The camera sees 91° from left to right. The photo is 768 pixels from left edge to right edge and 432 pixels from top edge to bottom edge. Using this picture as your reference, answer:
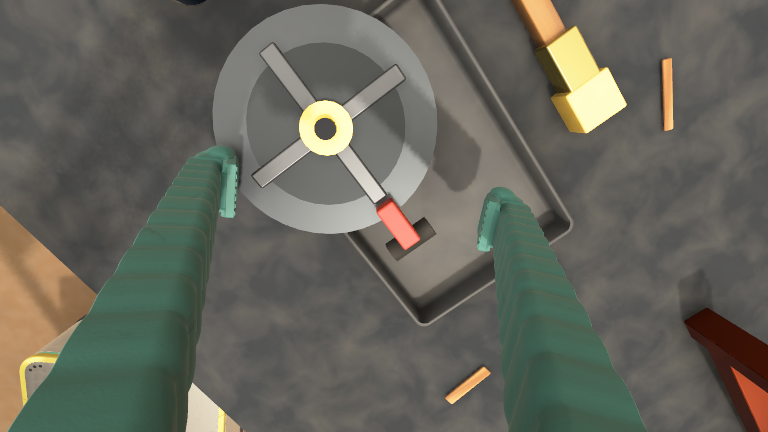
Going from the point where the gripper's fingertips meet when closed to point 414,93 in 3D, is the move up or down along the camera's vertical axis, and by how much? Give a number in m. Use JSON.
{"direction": "up", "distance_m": 0.076}

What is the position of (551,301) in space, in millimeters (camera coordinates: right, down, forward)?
(57, 29, 127)

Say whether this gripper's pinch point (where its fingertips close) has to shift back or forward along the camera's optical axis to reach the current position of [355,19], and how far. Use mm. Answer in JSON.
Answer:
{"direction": "back", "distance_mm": 34}

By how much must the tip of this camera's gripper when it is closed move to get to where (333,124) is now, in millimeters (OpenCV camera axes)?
(-20, -50, -30)

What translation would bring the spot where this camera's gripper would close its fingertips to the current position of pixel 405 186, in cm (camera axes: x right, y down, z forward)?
(3.4, -0.7, 0.0)

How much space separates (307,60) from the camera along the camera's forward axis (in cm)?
27.2

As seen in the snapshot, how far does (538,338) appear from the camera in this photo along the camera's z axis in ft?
0.345

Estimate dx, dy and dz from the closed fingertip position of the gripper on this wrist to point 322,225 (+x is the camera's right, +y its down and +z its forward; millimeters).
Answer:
(-34, 24, 6)

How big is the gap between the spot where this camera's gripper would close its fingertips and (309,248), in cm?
11.2

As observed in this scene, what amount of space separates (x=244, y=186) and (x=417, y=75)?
158mm

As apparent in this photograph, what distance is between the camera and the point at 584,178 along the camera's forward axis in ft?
1.242

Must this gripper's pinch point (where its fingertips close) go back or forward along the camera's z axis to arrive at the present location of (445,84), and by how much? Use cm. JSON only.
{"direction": "forward", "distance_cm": 4.1}

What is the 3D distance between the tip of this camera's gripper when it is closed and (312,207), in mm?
42

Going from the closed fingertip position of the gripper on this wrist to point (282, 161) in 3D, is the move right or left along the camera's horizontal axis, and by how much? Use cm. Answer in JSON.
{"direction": "left", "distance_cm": 6.1}

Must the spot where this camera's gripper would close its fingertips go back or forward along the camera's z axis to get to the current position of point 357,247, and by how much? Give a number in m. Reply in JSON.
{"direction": "forward", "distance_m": 0.046}

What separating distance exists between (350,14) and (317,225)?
6.27 inches

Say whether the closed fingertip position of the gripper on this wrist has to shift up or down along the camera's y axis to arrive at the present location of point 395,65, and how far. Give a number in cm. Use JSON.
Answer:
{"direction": "up", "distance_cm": 9.4}

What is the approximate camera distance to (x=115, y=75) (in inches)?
13.00

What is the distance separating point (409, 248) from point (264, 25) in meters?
0.198

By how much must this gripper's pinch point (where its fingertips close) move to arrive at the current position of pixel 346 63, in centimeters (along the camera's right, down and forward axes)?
(-1.1, -9.5, -2.8)
